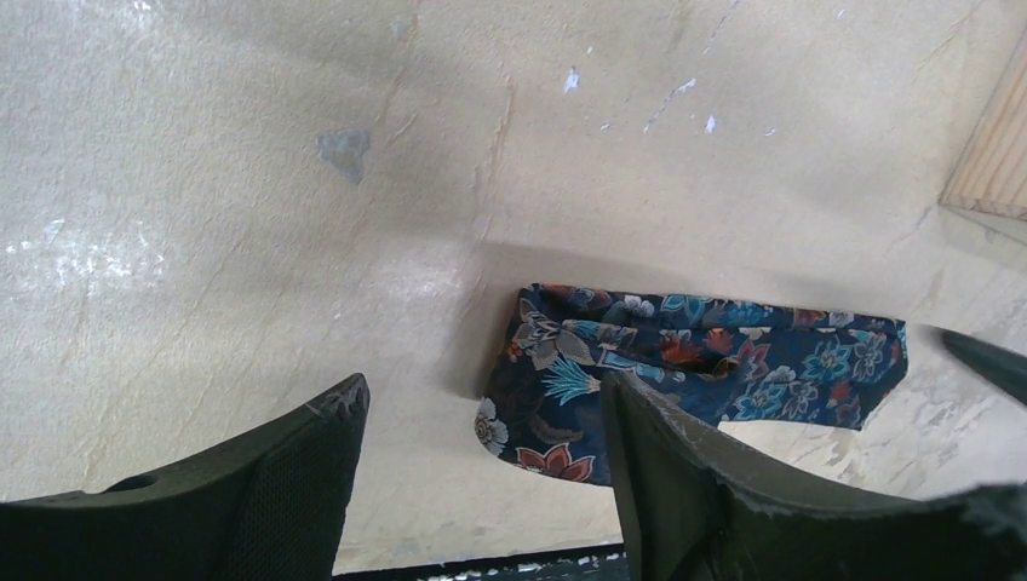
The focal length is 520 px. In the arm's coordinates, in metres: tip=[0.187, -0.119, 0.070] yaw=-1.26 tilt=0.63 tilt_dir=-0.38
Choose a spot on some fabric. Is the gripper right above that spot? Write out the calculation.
Fabric: pixel (828, 362)
Spot straight below the gripper: (433, 308)
Offset right in the image ~ 0.232 m
Offset up in the image ~ -0.067 m
Image right, in the arm's axes = (cos(yaw), sin(yaw)) = (cos(-1.26), sin(-1.26)) = (0.306, -0.952)
Image up, in the arm's axes = (-sin(yaw), cos(yaw)) = (0.952, 0.306)
Move = offset right * image right + offset up * image up = 0.232 * (0.306, -0.952) + (-0.067) * (0.952, 0.306) = (0.007, -0.241) m
Goal = tip + move = (0.187, -0.119) + (0.007, -0.241) = (0.194, -0.360) m
Distance to move = sqrt(0.007**2 + (-0.241)**2) = 0.241 m
Lined up (within 0.02 m)? 0.241 >= 0.02, so no
